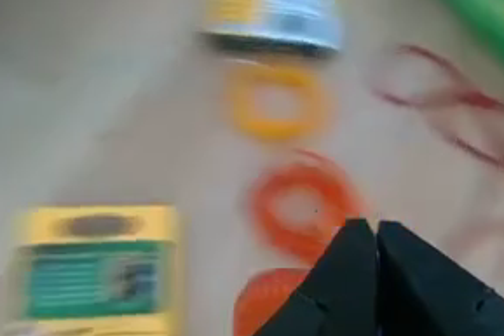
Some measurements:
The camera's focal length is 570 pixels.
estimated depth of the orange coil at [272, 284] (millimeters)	267
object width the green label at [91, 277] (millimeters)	32
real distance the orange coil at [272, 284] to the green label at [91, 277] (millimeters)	81
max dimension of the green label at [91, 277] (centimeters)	6
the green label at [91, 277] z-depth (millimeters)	247
